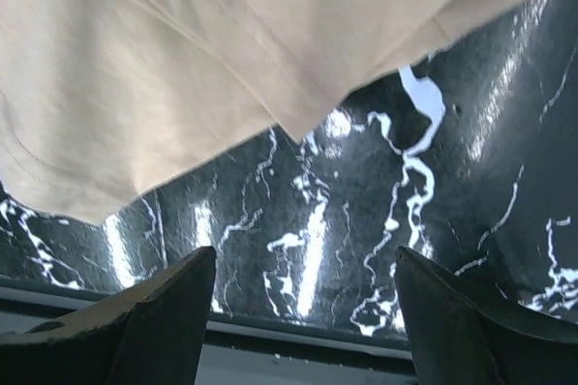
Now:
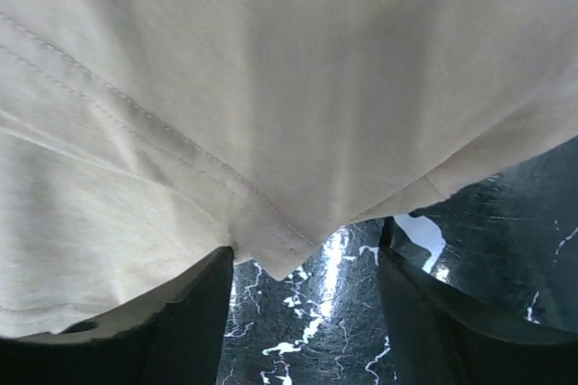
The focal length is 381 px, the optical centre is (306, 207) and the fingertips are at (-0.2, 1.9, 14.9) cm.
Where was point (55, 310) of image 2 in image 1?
[81, 182]
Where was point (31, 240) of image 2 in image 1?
[73, 86]
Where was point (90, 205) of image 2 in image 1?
[125, 63]
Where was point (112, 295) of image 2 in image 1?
[130, 179]
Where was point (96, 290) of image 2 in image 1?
[117, 170]
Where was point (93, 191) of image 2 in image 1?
[130, 45]
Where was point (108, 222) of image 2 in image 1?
[139, 86]
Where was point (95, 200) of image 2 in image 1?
[130, 57]
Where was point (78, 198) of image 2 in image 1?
[115, 52]
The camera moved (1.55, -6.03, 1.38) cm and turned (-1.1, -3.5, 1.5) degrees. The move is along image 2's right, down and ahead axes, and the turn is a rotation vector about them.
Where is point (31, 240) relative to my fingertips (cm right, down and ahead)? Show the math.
In image 1: (73, 86)
Lens distortion: small
Corrected for the turn = (73, 86) rotated by (1.1, 3.5, -1.5) degrees = (100, 88)
Disparity in y = 88 - 240 = -152 px
Pixels from centre = 88 - 207 = -119 px
Depth = (focal length * move down - pixels from centre * move ahead) / disparity = (381 * (-6.03) - (-119) * 1.38) / (-152) = (-2297.43 - (-164.22)) / (-152) = -2133.21 / (-152) = 14.0 cm
Right of the camera ≈ -10.3 cm
Down from the camera ≈ 1.2 cm
Offset = (right, down, depth) - fingertips = (-10.3, 1.2, 14.0) - (-0.2, 1.9, 14.9) = (-10.1, -0.7, -0.9) cm
Between the fingers? no
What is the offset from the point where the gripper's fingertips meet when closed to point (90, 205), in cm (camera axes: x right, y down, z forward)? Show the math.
In image 1: (125, 63)
Lens distortion: small
Corrected for the turn = (125, 63) rotated by (1.1, 3.5, -1.5) degrees = (148, 63)
Disparity in y = 63 - 205 = -142 px
Pixels from centre = 63 - 207 = -144 px
Depth = (focal length * move down - pixels from centre * move ahead) / disparity = (381 * (-6.03) - (-144) * 1.38) / (-142) = (-2297.43 - (-198.72)) / (-142) = -2098.71 / (-142) = 14.8 cm
Right of the camera = (x - centre x) * depth / focal length = (90 - 306) * 14.8 / 381 = -8.4 cm
Down from the camera = (y - centre y) * depth / focal length = (205 - 207) * 14.8 / 381 = -0.1 cm
Offset = (right, down, depth) - fingertips = (-8.4, -0.1, 14.8) - (-0.2, 1.9, 14.9) = (-8.2, -2.0, -0.1) cm
Between the fingers? no
